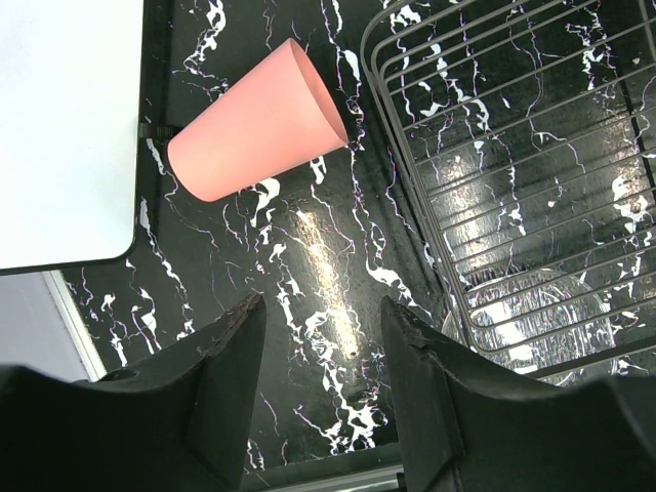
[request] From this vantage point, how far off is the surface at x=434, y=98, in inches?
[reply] 13.4 inches
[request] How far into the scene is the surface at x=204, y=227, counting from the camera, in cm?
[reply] 38.5 centimeters
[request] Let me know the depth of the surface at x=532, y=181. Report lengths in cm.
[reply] 34.5 centimeters
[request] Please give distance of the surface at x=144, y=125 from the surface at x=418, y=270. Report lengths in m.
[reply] 0.273 meters
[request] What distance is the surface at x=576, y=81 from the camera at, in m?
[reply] 0.324 meters
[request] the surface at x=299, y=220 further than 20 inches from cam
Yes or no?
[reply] no
